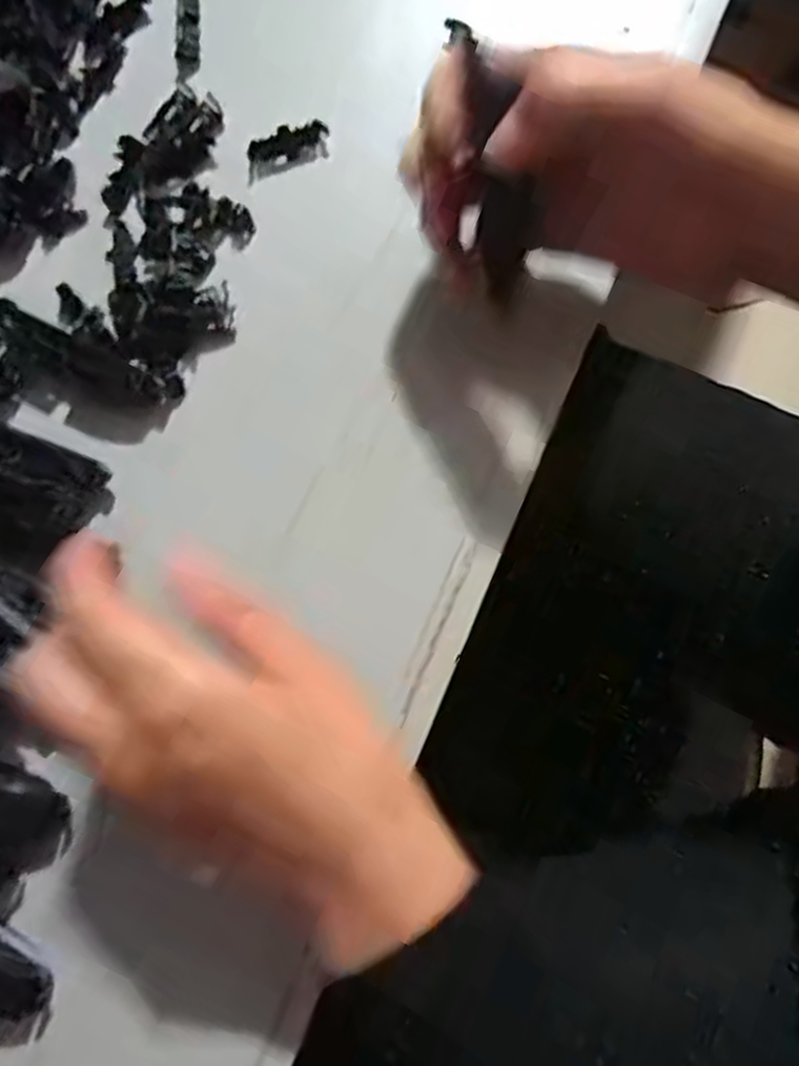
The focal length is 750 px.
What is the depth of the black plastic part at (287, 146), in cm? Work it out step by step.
Endpoints: (247, 160), (330, 133)
Real size: about 3.8 cm
Size in pixels = sqrt((330 - 247)^2 + (160 - 133)^2) = 87 px
Depth = focal length * real size / size in pixels = 750 * 3.8 / 87 = 32.8 cm
